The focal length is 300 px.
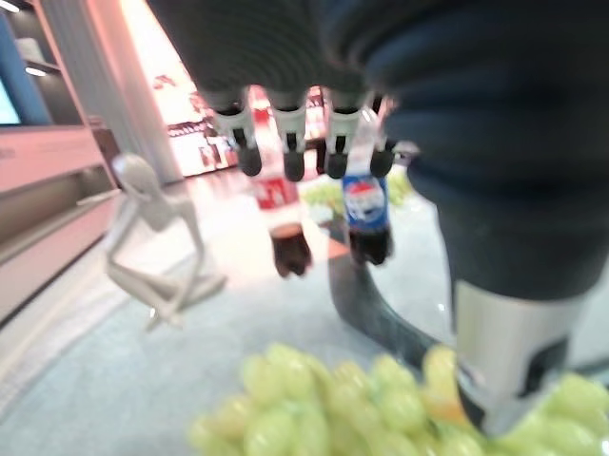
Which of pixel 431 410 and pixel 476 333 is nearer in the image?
pixel 476 333

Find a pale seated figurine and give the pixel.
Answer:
[157,242]

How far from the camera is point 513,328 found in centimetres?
6.1

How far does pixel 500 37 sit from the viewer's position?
0.04 metres

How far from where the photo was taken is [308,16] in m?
0.06

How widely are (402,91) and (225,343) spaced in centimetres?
32.4

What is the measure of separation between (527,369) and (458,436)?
0.10 meters

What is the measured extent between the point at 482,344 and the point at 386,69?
0.201 ft

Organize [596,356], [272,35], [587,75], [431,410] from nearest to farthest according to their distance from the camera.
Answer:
[587,75] → [272,35] → [431,410] → [596,356]

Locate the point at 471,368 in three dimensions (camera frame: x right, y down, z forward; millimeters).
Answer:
(40, 31, 73)

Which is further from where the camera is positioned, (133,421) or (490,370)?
(133,421)

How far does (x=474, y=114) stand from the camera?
49 millimetres

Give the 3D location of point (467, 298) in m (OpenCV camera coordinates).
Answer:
(0.035, 0.012, 0.065)

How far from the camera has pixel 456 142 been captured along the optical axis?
0.170 ft

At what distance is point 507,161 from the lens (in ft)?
0.16

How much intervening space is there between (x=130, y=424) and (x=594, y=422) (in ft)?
1.06

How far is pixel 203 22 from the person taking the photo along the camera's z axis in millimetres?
63

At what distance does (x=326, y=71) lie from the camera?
0.265ft
